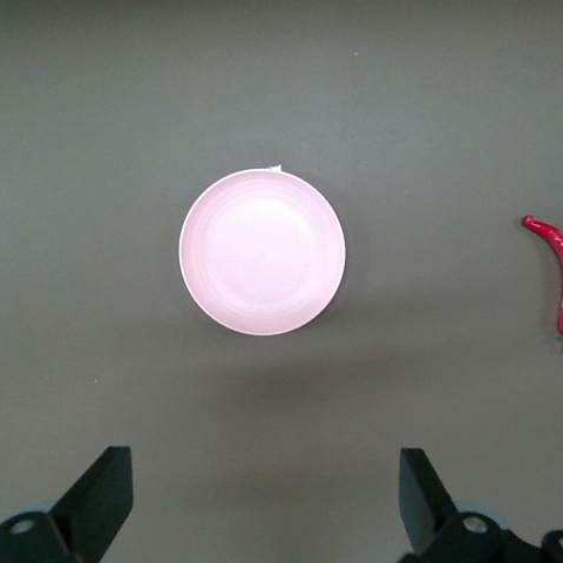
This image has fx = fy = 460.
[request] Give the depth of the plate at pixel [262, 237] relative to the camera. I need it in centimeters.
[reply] about 55.0 cm
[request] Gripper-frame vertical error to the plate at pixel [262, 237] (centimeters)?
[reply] up: 8.7 cm
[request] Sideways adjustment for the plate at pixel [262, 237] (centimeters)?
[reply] left: 3.1 cm
